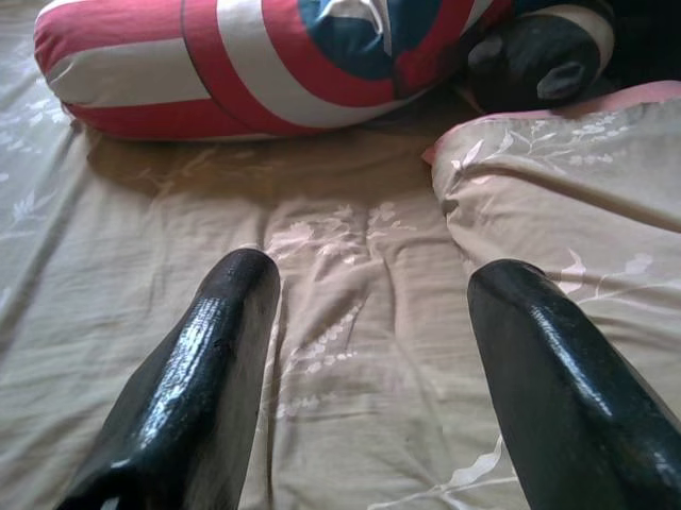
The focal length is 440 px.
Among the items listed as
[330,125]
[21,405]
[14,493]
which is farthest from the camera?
[330,125]

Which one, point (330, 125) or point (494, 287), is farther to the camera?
point (330, 125)

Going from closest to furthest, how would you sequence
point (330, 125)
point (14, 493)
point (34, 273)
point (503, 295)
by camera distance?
point (503, 295) → point (14, 493) → point (34, 273) → point (330, 125)

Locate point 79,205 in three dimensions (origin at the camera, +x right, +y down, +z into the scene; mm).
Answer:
(-363, -66, 582)

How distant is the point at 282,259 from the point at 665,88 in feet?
1.754

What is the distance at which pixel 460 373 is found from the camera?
0.423 m

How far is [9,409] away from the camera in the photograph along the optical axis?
0.404 metres

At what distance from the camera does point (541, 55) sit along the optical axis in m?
0.538

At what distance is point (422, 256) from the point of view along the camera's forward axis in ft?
1.722

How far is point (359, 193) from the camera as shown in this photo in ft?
1.958

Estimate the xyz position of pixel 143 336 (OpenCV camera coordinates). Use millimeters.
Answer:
(-215, 88, 456)

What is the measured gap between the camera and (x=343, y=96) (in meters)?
0.576

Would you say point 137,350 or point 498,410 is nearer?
point 498,410

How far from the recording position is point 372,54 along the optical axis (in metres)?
0.556

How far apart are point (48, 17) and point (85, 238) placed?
0.981 feet

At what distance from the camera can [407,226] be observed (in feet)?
1.831

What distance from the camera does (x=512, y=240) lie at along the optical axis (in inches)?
16.03

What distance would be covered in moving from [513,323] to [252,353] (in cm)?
4.9

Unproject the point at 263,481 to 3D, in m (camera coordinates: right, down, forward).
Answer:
(-0.069, 0.195, 0.364)

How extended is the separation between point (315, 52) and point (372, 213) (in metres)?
0.216

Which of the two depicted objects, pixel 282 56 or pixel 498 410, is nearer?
pixel 498 410

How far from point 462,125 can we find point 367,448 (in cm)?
39.6

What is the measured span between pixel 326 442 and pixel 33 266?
1.352 ft
